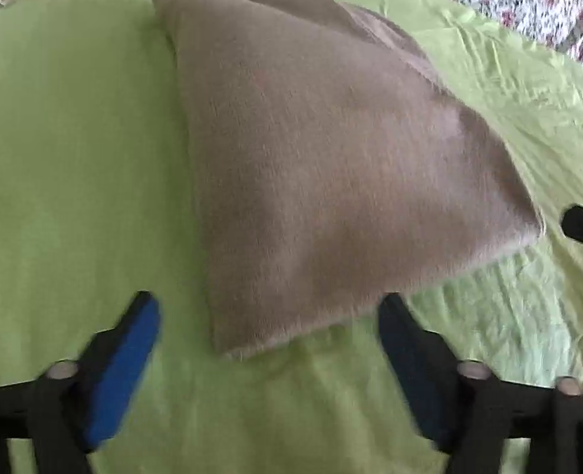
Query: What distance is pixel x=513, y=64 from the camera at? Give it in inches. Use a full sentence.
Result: Pixel x=513, y=64 lies at roughly 17.9 inches from the camera.
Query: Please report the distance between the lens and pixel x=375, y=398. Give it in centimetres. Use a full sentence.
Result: The camera is separated from pixel x=375, y=398 by 16.4 centimetres.
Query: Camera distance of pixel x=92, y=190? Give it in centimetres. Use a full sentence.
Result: Pixel x=92, y=190 lies at roughly 18.0 centimetres from the camera.
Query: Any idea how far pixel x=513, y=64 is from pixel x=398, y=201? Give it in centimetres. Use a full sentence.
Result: The estimated distance from pixel x=398, y=201 to pixel x=513, y=64 is 47.2 centimetres.
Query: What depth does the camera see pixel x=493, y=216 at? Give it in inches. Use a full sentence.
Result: Pixel x=493, y=216 has a depth from the camera of 8.4 inches.
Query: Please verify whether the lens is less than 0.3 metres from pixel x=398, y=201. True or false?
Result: true
